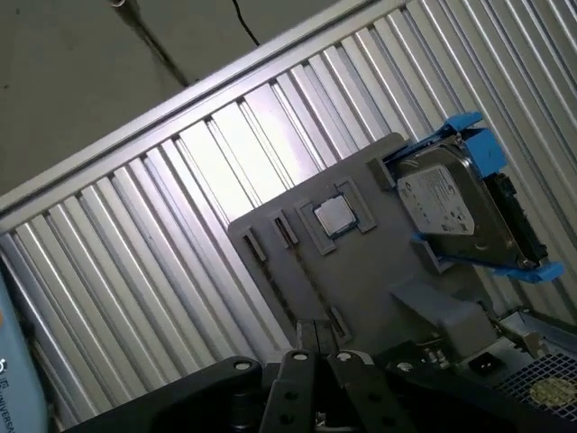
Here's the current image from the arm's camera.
The distance between the camera and the spot at 474,46 comes out to 0.376 m.
The camera sees the spot at 16,138 at a depth of 1.082 m.
The photo places the spot at 65,289 at a depth of 0.374 m.
The depth of the spot at 68,233 is 0.373 m.
Of the two, the spot at 510,292 and the spot at 526,336, the farther is the spot at 510,292.
